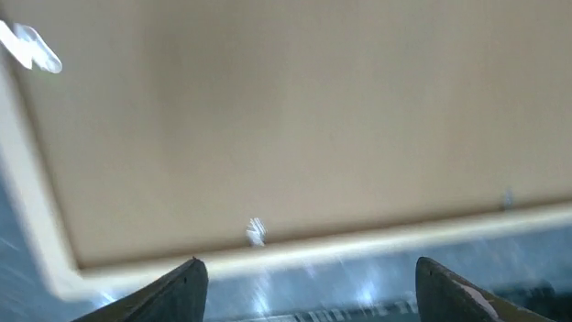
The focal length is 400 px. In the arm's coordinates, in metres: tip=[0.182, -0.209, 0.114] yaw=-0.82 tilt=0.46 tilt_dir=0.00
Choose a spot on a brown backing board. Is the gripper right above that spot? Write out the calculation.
Brown backing board: pixel (203, 70)
Going straight down, the gripper lands at: (250, 159)
Error right in the image ~ -0.020 m
Error up in the image ~ 0.053 m
Image right, in the arm's axes = (cos(yaw), sin(yaw)) = (cos(-0.82), sin(-0.82)) = (0.682, -0.731)
Image up, in the arm's axes = (-sin(yaw), cos(yaw)) = (0.731, 0.682)
Move = error right * image right + error up * image up = -0.020 * (0.682, -0.731) + 0.053 * (0.731, 0.682) = (0.025, 0.051) m
New position = tip + move = (0.182, -0.209) + (0.025, 0.051) = (0.207, -0.158) m
Distance to move = sqrt(0.025**2 + 0.051**2) = 0.057 m
Lined up (within 0.02 m)? 0.057 >= 0.02, so no
